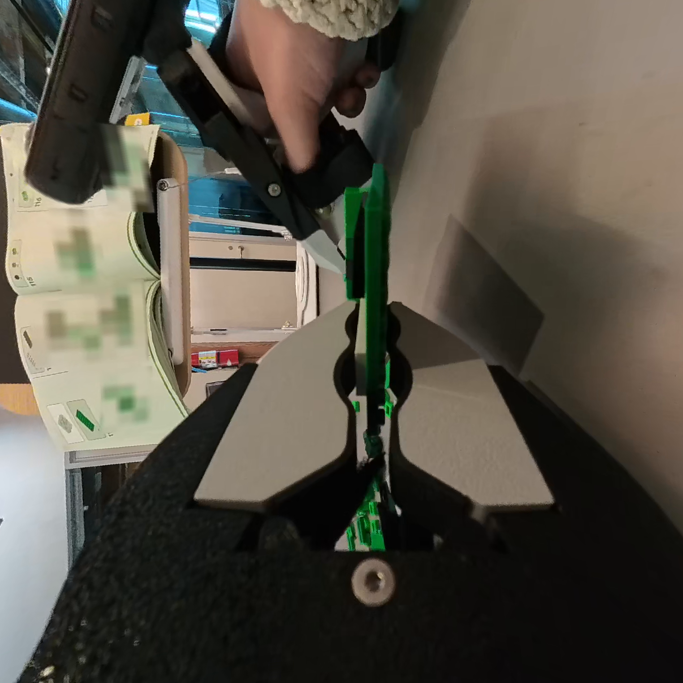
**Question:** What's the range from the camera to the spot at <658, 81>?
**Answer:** Its depth is about 63 millimetres.

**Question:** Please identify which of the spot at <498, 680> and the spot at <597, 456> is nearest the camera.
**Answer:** Going with the spot at <498, 680>.

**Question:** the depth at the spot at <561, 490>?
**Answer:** Somewhere near 63 millimetres.

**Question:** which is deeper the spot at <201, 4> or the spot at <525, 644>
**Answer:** It's the spot at <201, 4>.

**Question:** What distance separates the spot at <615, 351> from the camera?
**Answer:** I'd estimate 74 millimetres.

